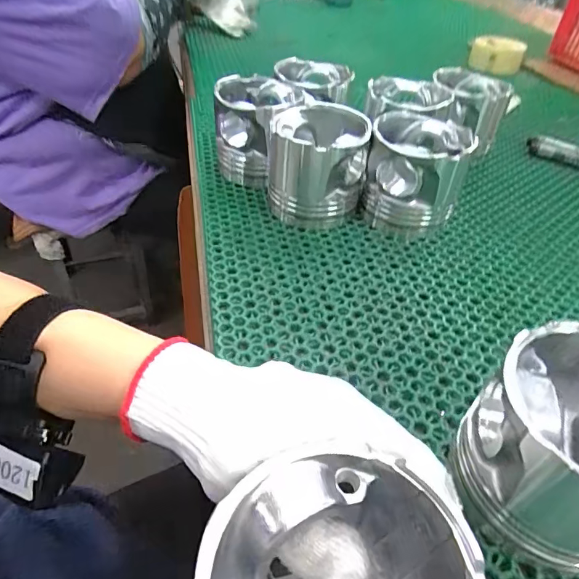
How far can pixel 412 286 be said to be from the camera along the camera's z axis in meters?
0.372

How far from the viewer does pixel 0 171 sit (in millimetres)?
771

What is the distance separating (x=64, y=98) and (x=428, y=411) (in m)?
0.693

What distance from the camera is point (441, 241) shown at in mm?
420

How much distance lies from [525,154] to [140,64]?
59.3 cm

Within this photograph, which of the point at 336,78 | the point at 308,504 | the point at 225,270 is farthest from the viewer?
the point at 336,78

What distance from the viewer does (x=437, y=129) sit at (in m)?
0.427

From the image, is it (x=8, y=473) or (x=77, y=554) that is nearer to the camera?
(x=8, y=473)

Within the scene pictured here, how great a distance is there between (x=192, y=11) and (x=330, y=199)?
69.1cm

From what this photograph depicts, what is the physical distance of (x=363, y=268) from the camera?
1.266ft

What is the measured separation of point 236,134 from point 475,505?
0.390 m

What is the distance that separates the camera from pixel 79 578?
340 millimetres

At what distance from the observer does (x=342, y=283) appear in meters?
0.372

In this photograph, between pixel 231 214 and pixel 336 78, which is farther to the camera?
pixel 336 78

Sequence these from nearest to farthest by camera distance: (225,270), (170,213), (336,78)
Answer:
(225,270)
(336,78)
(170,213)

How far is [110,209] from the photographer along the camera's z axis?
0.839 metres

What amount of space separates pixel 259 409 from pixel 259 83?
1.331 ft

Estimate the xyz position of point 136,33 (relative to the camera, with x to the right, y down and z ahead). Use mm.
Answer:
(-216, -362, 608)

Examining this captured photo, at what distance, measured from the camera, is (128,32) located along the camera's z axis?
60.8cm

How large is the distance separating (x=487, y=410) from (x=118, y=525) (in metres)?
0.334

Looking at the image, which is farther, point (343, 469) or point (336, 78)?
point (336, 78)

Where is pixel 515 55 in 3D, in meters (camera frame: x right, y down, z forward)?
(0.424, -0.438, 0.806)

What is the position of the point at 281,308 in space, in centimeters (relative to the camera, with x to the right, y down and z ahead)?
(-0.6, 1.6, 34.6)
